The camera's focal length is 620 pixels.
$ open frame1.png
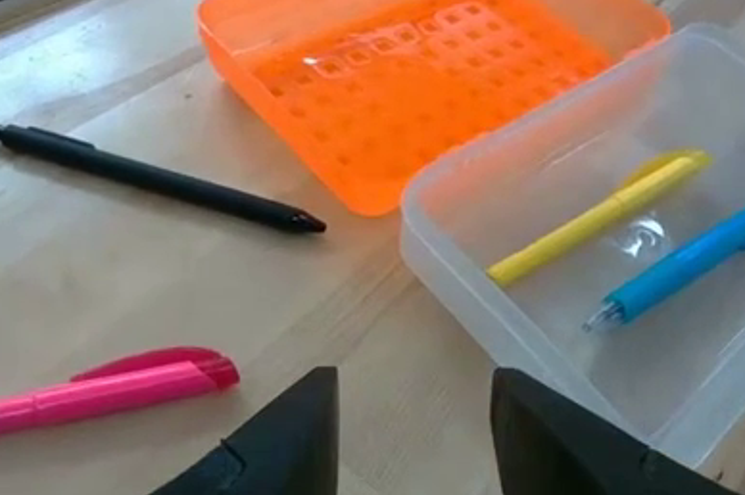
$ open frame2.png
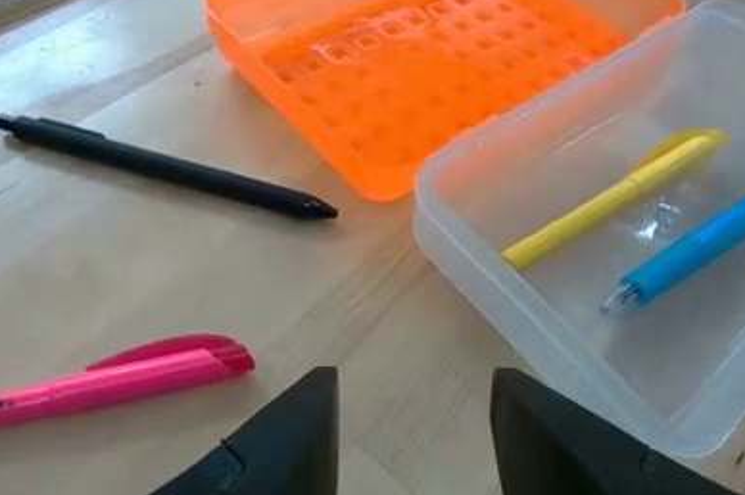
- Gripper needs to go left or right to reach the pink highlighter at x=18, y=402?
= left
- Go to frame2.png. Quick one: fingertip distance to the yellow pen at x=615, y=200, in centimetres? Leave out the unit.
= 19.2
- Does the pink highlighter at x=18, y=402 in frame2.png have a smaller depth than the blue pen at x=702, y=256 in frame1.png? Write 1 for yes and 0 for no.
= 1
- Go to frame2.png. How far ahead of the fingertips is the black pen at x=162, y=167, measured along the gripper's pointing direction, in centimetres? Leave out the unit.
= 15.5
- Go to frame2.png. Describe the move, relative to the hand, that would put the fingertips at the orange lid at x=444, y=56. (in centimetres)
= right by 2.7 / up by 6.1 / forward by 23.4
